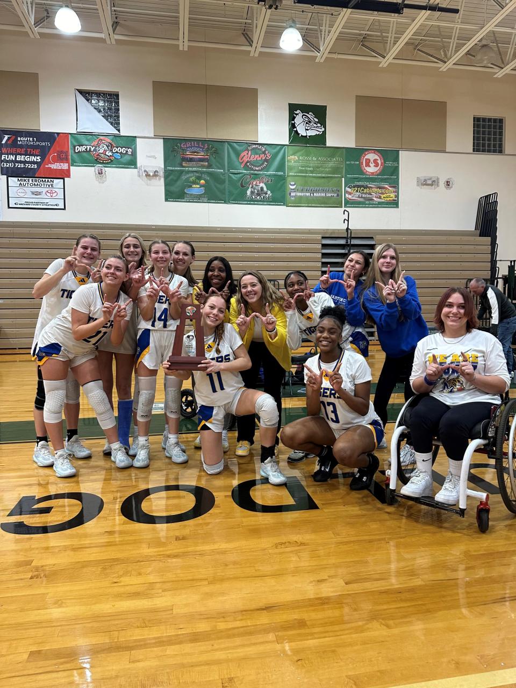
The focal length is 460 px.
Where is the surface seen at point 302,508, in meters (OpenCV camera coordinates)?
(0.24, 0.89, 2.52)

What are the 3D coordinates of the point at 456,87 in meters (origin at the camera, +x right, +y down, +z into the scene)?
(4.67, -6.03, 10.88)

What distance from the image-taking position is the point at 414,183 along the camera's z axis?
35.4ft

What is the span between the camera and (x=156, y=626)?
1609mm

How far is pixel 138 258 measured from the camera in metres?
3.22

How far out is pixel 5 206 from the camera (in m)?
9.40

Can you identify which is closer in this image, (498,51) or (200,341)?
(200,341)

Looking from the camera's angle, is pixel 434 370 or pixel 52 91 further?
pixel 52 91

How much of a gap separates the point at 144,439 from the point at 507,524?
2205 mm

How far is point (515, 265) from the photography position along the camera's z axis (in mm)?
11297

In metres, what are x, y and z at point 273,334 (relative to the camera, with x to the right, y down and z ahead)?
(0.10, -0.07, 3.08)

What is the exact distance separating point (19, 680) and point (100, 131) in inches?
402

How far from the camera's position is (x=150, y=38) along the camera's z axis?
9.11 m

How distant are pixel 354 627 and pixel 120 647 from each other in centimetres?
79

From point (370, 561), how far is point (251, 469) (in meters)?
1.20

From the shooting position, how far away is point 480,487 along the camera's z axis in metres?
2.79

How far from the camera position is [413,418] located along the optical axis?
93.1 inches

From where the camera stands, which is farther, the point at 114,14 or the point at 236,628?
the point at 114,14

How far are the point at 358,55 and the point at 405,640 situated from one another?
37.3ft

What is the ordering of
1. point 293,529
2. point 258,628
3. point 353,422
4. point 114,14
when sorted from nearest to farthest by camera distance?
point 258,628 < point 293,529 < point 353,422 < point 114,14

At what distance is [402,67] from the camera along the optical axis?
10.5 meters

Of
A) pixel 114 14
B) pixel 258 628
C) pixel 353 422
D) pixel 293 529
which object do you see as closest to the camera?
pixel 258 628

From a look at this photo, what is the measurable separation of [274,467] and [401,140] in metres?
10.1
